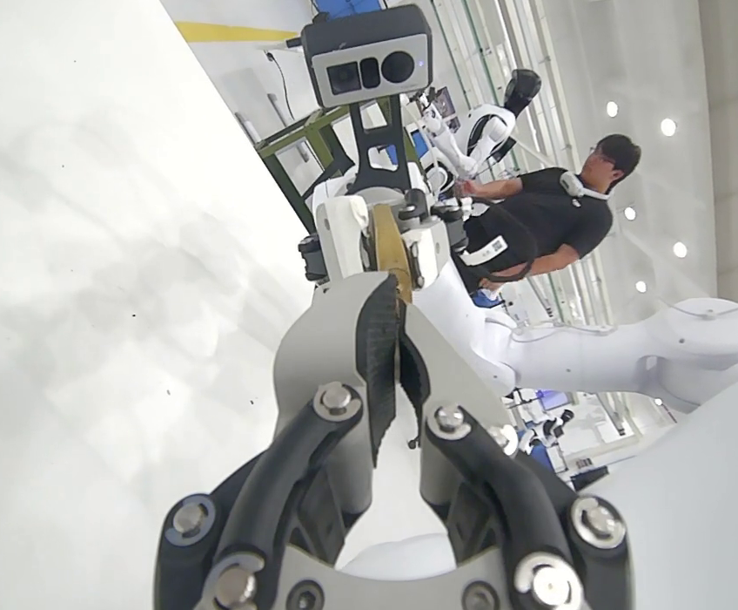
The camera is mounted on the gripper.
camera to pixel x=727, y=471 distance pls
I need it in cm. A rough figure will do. 29 cm.
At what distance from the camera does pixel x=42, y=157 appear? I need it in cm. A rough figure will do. 29 cm.
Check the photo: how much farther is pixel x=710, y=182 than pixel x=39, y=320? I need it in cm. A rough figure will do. 368 cm.
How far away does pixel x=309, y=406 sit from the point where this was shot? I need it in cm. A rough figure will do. 9 cm.
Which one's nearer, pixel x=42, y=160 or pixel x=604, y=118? Pixel x=42, y=160.
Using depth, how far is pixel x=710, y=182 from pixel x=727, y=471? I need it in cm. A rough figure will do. 508 cm.
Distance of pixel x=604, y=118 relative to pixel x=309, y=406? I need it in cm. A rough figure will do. 613 cm.
